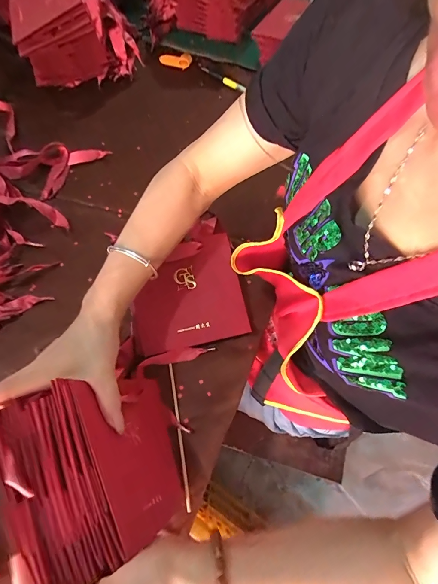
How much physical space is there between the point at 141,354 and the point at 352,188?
309mm

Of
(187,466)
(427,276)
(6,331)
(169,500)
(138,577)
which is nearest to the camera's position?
(427,276)

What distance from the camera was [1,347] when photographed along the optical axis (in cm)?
40.7

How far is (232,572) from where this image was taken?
0.219 metres

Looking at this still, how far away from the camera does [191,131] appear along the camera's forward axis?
608 mm

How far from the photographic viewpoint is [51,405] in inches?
9.79

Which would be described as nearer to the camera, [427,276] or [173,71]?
[427,276]

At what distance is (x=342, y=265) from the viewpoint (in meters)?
0.227

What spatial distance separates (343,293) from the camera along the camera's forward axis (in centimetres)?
22.7

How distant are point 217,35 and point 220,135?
48.2cm

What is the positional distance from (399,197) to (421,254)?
35mm

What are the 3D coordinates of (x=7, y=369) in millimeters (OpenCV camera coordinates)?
(-277, 101, 402)

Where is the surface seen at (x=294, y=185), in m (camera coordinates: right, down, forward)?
(0.068, -0.096, 0.277)

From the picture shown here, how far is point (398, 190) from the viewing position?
180 mm

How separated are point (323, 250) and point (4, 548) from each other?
1.511ft

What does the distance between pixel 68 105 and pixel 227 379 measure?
0.591 metres

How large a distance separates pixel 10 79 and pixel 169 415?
0.674 meters

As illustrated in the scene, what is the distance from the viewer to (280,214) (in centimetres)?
30.1

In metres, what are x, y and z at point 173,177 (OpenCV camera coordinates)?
(-0.048, -0.121, 0.326)

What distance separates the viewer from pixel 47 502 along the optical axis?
8.67 inches

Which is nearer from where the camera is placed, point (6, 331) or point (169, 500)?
point (169, 500)

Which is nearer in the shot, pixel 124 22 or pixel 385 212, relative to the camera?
pixel 385 212

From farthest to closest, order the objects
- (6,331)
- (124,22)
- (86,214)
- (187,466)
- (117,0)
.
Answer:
(117,0) → (124,22) → (86,214) → (6,331) → (187,466)
